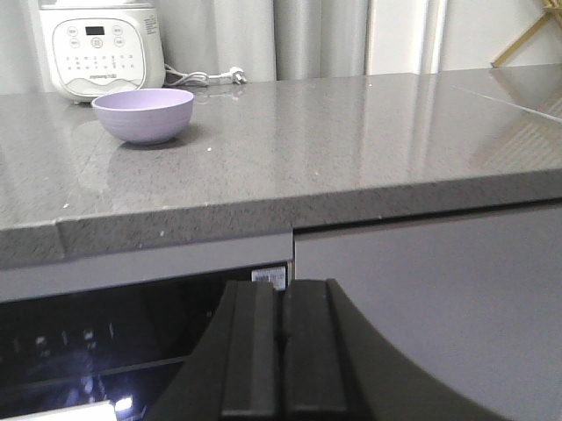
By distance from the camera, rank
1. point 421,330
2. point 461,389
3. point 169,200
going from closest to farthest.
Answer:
point 169,200, point 421,330, point 461,389

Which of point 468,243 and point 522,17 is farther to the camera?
point 522,17

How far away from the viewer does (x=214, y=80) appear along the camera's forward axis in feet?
3.193

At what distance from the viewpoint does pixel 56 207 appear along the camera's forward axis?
424 mm

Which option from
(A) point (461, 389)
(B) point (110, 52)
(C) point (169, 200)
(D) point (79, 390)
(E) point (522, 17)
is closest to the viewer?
(C) point (169, 200)

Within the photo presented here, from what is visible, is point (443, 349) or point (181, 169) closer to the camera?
point (181, 169)

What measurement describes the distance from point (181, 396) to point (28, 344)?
1.572ft

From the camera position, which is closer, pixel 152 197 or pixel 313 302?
pixel 313 302

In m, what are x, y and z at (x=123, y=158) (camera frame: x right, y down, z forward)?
(-0.196, -0.049, 0.545)

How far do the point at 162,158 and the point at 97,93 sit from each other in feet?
1.072

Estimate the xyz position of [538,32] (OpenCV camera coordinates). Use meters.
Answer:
(0.663, -0.423, 1.121)

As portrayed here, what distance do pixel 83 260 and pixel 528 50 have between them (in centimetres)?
118.2

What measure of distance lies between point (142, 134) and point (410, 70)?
30.03 inches

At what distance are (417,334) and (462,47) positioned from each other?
0.811m

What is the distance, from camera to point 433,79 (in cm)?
100.0

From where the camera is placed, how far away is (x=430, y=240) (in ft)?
1.675

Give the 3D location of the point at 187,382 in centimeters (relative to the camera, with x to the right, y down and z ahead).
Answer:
(-1.6, 3.2, 7.6)

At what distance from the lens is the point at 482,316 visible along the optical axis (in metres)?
0.583

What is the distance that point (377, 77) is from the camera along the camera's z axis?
1.037 meters

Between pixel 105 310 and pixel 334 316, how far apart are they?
1.398 ft

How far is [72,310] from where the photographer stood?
0.457 metres

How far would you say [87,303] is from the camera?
1.500ft

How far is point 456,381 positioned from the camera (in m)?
0.623
